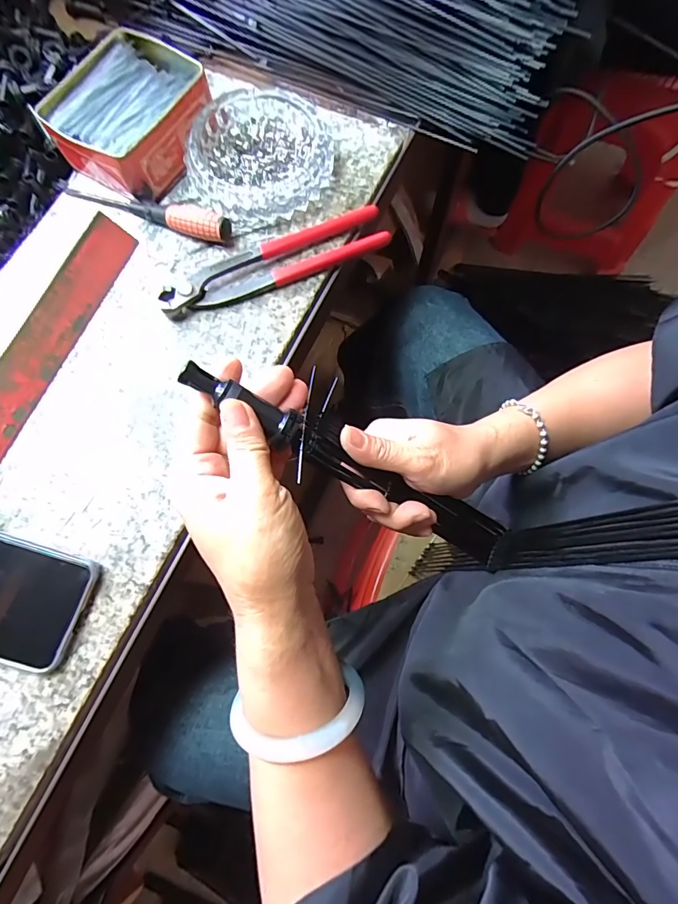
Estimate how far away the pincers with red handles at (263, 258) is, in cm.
35.7
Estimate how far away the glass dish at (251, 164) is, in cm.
37.3
